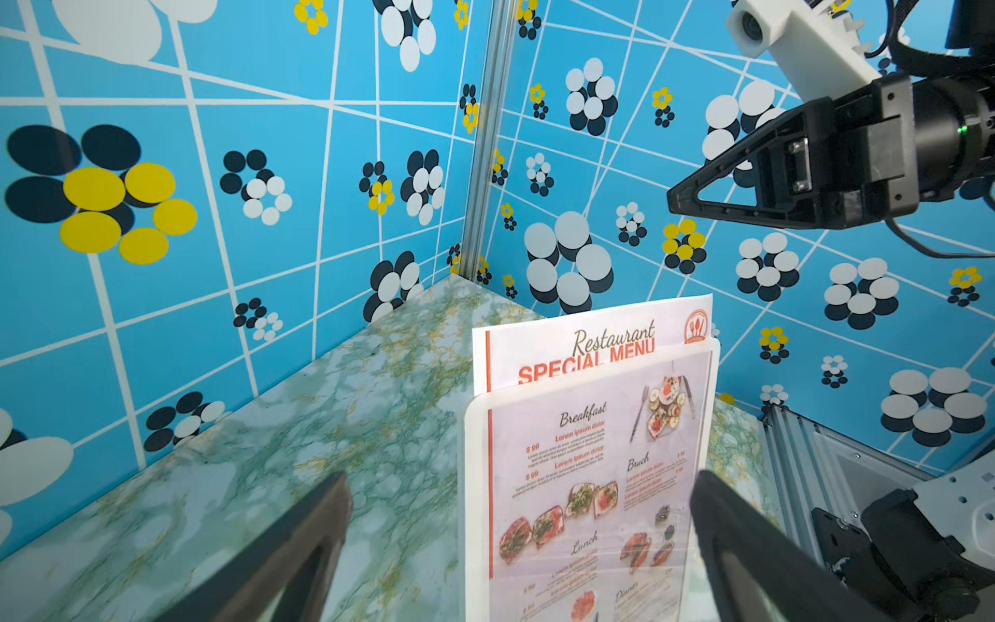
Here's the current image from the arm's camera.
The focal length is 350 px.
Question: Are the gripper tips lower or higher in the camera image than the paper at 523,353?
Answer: lower

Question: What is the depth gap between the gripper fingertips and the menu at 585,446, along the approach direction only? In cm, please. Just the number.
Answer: 9.7

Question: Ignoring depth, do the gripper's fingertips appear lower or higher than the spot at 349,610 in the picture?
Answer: higher

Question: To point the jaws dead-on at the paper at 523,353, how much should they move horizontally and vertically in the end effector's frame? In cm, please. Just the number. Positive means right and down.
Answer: [0.5, 2.6]

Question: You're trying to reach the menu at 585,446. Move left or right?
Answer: right

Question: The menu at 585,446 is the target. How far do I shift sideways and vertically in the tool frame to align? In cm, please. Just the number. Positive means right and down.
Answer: [4.7, 9.7]

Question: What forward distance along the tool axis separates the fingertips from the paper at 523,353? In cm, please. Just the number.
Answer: 9.4

